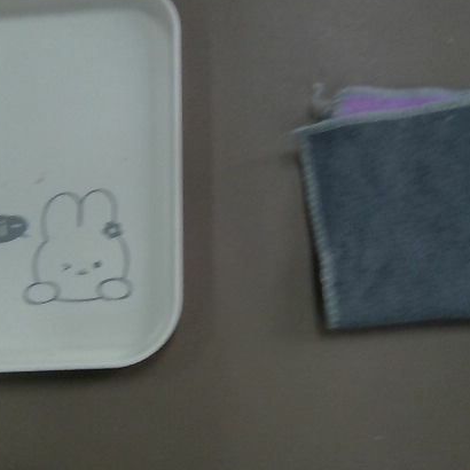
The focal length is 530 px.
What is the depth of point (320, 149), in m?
0.291
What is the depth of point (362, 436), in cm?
27.0
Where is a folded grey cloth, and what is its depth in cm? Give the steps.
Position in the image: (433, 212)
Opposite edges: (413, 88), (444, 321)
Apparent size = √((444 - 413)² + (321 - 88)²) = 235 px
True size ≈ 12.6 cm
Depth = focal length · true size / apparent size = 530 · 12.6 / 235 = 28.4 cm
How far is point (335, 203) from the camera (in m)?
0.285
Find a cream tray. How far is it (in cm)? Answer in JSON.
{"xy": [16, 180], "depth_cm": 30.5}
